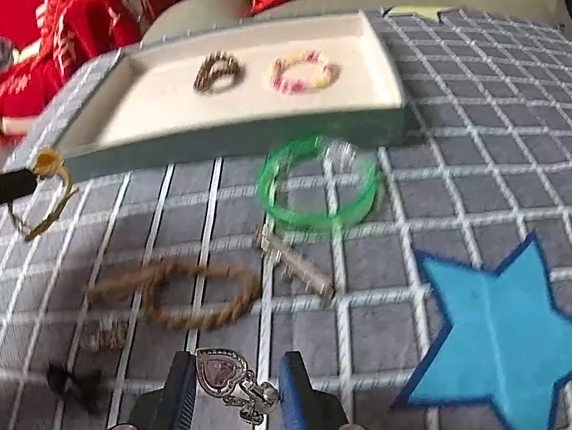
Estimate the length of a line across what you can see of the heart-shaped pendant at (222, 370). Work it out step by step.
Real size ≈ 1.8 cm
Edges: (222, 348), (222, 397)
Apparent size = 397 − 348 = 49 px
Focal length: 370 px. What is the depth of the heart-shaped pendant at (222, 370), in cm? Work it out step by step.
Distance = focal length × real size ÷ apparent size = 370 × 1.8 ÷ 49 = 13.6 cm
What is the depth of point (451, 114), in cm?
23.5
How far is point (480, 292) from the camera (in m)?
0.161
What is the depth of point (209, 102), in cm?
31.3
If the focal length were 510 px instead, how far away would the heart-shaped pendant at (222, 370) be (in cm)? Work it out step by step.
Distance = focal length × real size ÷ apparent size = 510 × 1.8 ÷ 49 = 18.7 cm
